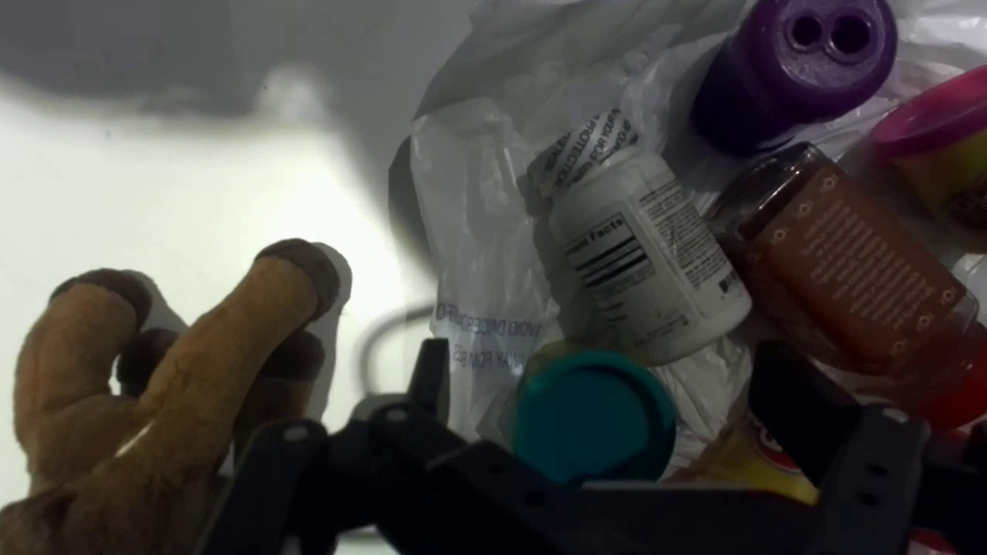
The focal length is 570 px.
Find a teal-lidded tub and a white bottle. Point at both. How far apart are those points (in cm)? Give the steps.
Teal-lidded tub: at (594, 415), depth ≈ 17.6 cm
White bottle: at (655, 263), depth ≈ 18.1 cm
Gap across the image ≈ 5.2 cm
Depth gap = 18.1 − 17.6 = 0.5 cm
Distance = √(gap across the image² + depth gap²) = √(5.2² + 0.5²) = 5.2 cm
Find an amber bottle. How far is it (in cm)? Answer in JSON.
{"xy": [855, 263], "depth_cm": 18.7}
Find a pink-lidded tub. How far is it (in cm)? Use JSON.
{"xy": [936, 146], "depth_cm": 19.4}
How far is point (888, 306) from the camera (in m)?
0.187
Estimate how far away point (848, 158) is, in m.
0.226
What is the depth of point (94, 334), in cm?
19.0
